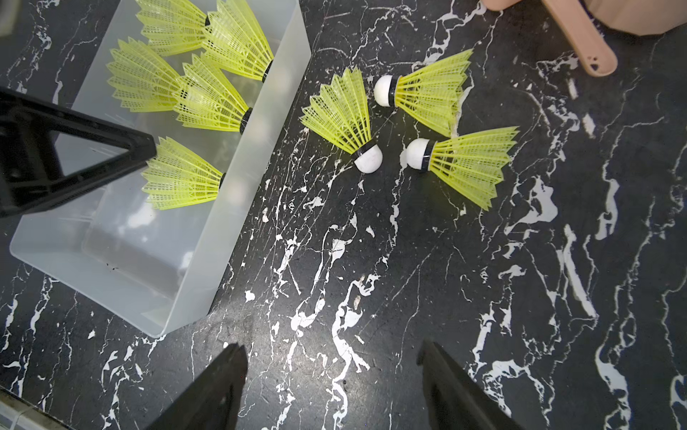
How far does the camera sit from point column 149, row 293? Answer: 0.249 m.
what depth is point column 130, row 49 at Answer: 0.217 m.
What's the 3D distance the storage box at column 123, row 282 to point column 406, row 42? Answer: 0.375 m.
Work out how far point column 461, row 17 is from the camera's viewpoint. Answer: 0.244 m.
